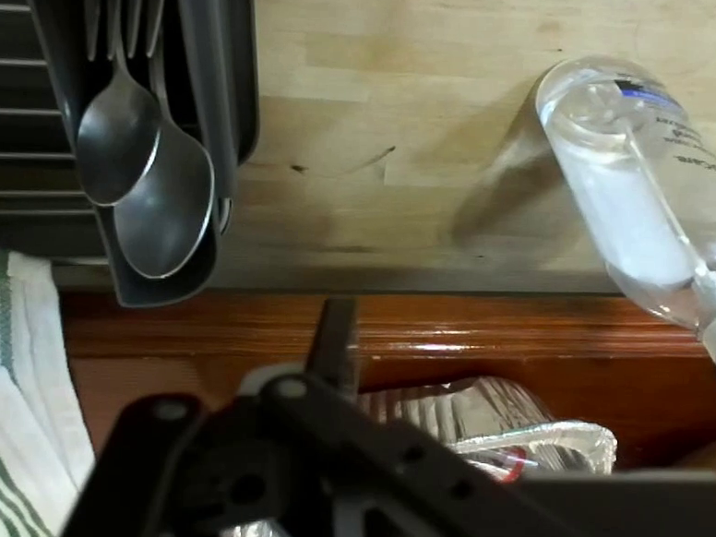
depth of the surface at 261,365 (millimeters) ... 398
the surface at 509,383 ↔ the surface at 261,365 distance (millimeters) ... 146
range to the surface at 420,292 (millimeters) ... 586
